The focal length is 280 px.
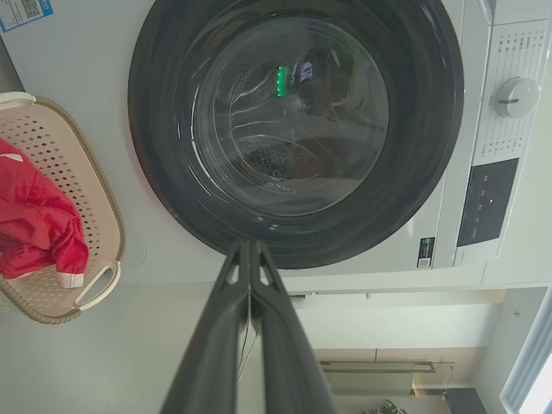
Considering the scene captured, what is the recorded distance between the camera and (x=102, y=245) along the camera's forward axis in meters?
0.41

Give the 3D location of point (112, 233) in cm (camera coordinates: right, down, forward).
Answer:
(-25.4, 4.2, 41.9)

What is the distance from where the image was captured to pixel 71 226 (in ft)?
1.17

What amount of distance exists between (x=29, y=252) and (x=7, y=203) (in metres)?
0.07

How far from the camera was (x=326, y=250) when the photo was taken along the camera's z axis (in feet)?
1.44

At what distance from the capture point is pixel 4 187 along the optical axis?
0.30m

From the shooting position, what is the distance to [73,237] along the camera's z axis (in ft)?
1.19

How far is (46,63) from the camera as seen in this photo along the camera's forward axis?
0.34 m

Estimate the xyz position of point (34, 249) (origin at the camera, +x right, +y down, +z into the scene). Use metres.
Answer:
(-0.308, 0.055, 0.330)

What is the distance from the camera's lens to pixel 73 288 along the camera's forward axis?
0.36 meters

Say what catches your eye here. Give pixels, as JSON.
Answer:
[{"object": "control dial", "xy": [517, 98]}, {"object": "door", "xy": [293, 132]}]

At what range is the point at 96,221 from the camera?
410 millimetres
